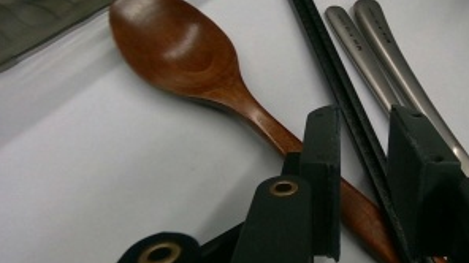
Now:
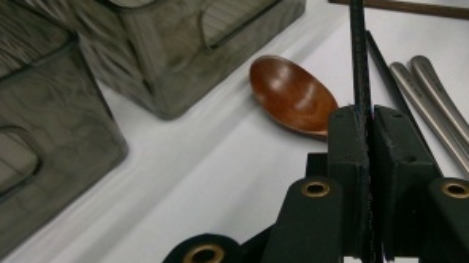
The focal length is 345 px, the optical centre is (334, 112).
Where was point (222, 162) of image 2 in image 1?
[54, 136]
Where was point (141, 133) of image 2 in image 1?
out of view
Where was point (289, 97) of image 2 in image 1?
[166, 45]
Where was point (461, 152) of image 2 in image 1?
hidden
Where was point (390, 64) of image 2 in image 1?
[326, 8]
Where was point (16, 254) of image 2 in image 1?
out of view
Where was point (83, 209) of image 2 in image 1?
out of view
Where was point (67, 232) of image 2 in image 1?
out of view
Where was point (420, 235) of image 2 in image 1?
on the gripper
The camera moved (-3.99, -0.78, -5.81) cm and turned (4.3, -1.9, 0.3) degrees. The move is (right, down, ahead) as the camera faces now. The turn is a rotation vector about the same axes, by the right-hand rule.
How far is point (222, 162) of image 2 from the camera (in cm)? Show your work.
Same point in image 1: (54, 136)
Lens distortion: small
Corrected for the turn = (54, 136) rotated by (-4.3, 1.9, -0.3) degrees = (71, 163)
Disparity in x = 71 - 222 = -151 px
Pixels from centre = 71 - 334 = -263 px
Depth = (focal length * move right - pixels from centre * move ahead) / disparity = (345 * (-3.99) - (-263) * (-5.81)) / (-151) = (-1376.55 - 1528.03) / (-151) = -2904.58 / (-151) = 19.2 cm
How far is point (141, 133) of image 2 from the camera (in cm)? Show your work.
Same point in image 1: out of view, so can't triangulate
Estimated depth ~ 19.3 cm
